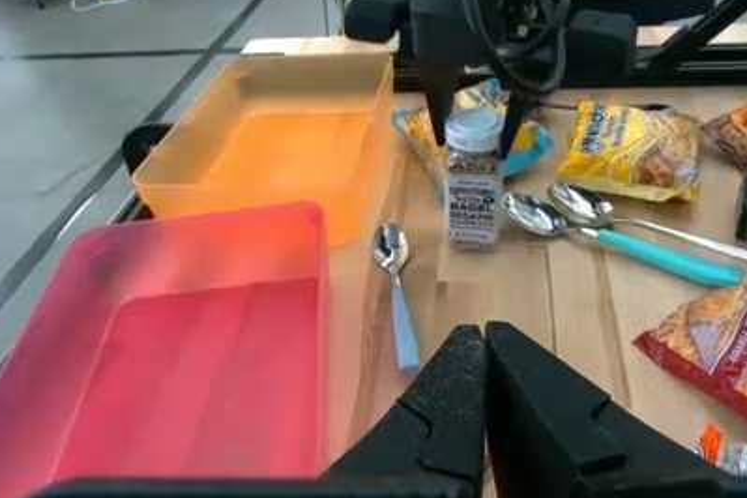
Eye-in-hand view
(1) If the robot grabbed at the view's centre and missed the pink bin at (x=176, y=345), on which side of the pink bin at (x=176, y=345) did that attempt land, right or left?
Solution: right
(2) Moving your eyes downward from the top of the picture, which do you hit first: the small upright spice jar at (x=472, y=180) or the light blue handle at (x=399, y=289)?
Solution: the small upright spice jar
